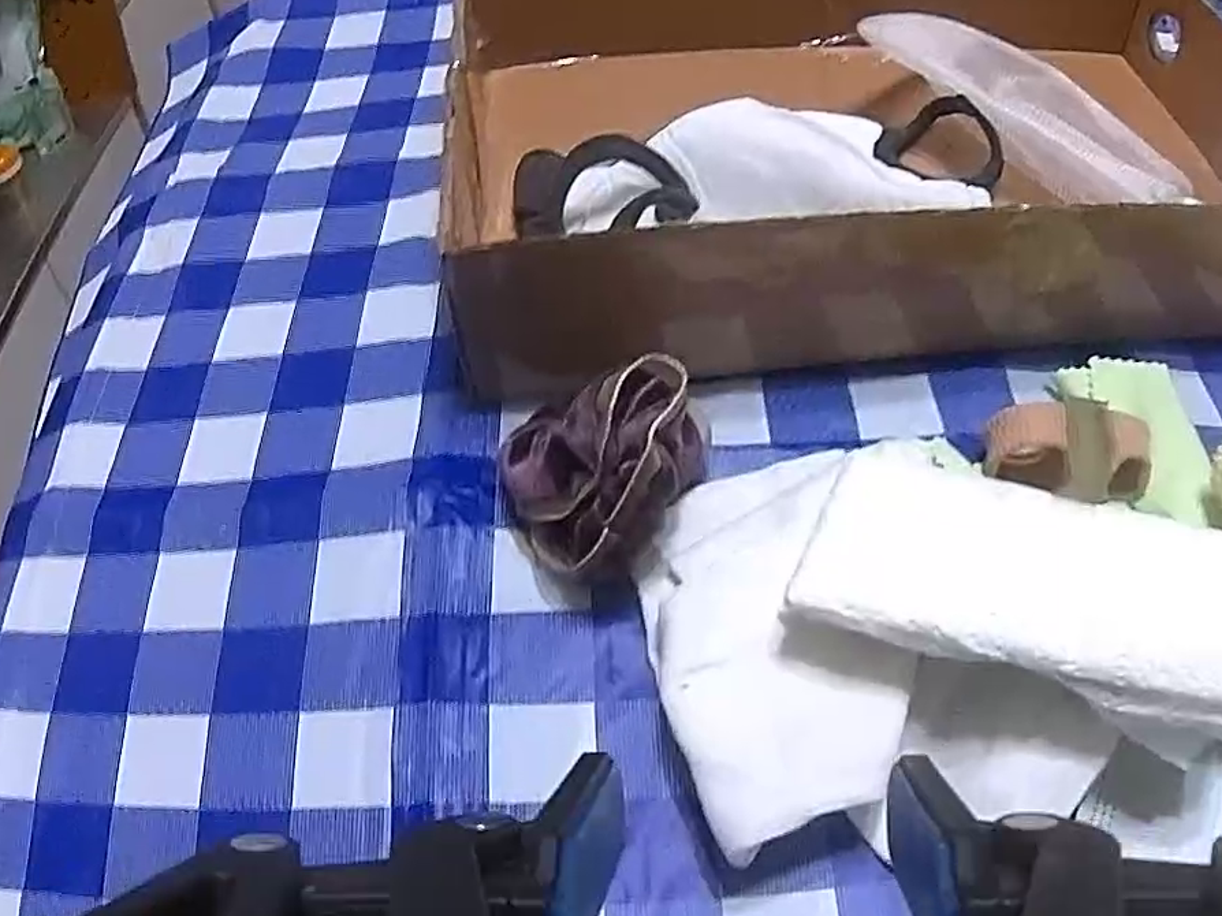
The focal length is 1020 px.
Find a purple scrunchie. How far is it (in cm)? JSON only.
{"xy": [600, 475], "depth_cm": 25.6}
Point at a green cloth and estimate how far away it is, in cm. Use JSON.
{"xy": [1165, 424], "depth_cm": 30.9}
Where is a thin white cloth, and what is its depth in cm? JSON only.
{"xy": [771, 697], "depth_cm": 24.1}
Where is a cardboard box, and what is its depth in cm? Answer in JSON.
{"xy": [891, 298], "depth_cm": 30.7}
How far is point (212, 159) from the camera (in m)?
0.389
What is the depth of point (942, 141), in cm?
41.2
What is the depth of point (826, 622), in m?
0.238
